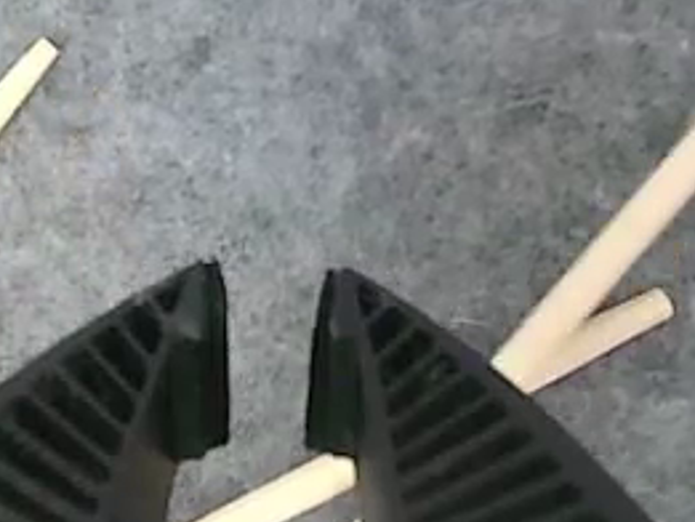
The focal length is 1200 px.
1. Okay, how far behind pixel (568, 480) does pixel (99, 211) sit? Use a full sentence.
The additional distance from the camera to pixel (99, 211), beyond pixel (568, 480), is 8.4 cm.
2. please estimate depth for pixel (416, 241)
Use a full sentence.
Seen from the camera, pixel (416, 241) lies at a depth of 17.6 cm.
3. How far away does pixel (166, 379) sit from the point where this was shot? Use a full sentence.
By my estimate, pixel (166, 379) is 11.6 cm from the camera.
